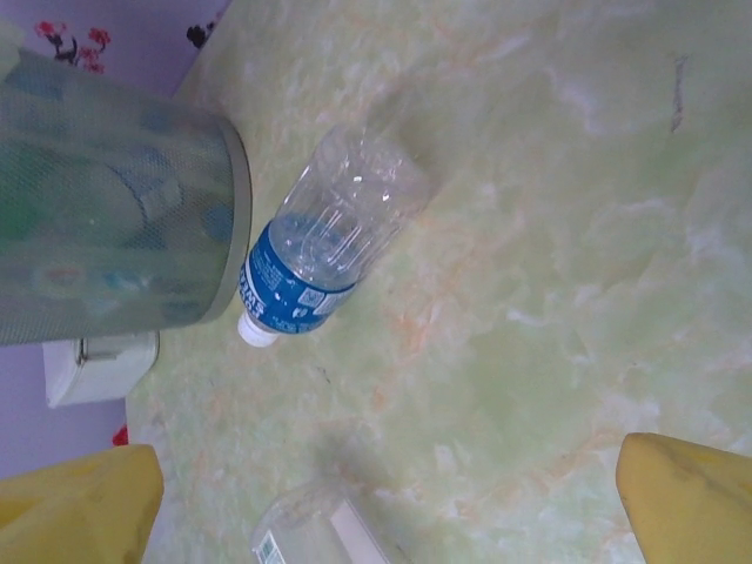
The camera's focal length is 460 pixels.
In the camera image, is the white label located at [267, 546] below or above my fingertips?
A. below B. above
A.

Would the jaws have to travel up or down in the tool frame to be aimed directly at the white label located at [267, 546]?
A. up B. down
B.

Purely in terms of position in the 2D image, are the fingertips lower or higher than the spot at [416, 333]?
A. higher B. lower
B.

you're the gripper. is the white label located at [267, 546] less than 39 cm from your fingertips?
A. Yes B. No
A.

